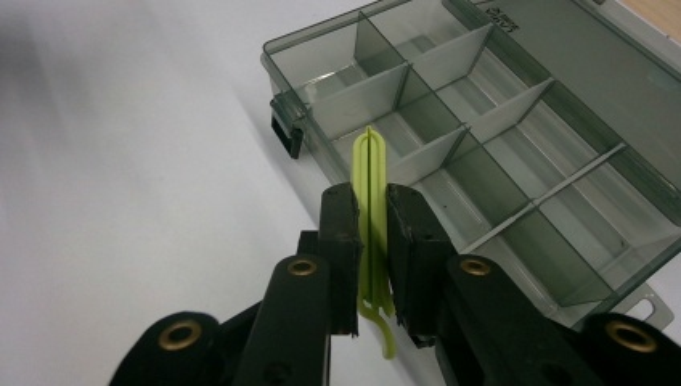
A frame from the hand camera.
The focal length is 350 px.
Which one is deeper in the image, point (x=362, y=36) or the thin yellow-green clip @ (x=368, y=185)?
Point (x=362, y=36).
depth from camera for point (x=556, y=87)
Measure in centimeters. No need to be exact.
19 cm.
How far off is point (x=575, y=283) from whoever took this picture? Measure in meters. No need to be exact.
0.15 m.
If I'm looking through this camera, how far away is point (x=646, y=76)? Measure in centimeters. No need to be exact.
24 cm.
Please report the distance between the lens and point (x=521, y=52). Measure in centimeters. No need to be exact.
20 cm.
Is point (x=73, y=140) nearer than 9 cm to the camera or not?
No.
